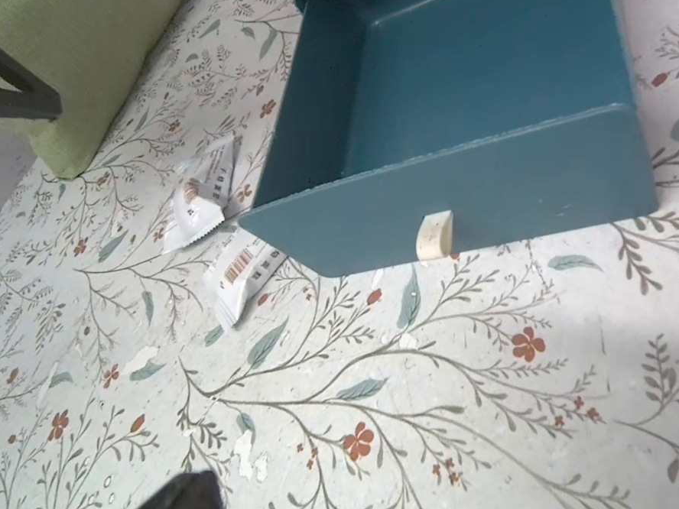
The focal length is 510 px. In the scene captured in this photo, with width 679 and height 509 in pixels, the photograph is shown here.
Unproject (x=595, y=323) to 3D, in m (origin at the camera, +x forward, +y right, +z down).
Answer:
(0.195, 0.105, 0.027)

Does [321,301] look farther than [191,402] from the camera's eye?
No

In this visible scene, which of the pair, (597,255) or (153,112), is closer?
(597,255)

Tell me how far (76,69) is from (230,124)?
20.6 cm

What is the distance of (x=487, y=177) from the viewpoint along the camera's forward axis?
0.644 ft

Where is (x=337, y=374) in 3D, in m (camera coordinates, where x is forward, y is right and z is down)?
(0.270, 0.002, 0.056)

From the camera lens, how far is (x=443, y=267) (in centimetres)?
25.8

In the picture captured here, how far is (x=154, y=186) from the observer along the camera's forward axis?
491 millimetres

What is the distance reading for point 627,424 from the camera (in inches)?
6.83

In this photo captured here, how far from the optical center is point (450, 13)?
0.334 m

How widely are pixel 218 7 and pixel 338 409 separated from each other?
50.2 cm

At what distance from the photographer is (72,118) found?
22.66 inches

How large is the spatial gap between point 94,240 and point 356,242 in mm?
328

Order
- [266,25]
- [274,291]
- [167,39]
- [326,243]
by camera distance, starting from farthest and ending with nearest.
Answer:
[167,39] > [266,25] > [274,291] > [326,243]

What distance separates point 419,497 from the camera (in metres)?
0.216

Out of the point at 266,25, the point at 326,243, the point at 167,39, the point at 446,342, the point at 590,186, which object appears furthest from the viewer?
the point at 167,39

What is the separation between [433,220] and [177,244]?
0.236 metres

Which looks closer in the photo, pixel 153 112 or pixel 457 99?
pixel 457 99

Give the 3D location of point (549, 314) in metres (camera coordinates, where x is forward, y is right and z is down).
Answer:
(0.209, 0.091, 0.024)

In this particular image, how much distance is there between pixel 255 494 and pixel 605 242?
0.654ft

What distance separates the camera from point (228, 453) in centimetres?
29.4

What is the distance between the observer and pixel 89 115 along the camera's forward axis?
1.928 feet

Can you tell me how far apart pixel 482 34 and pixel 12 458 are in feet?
1.354
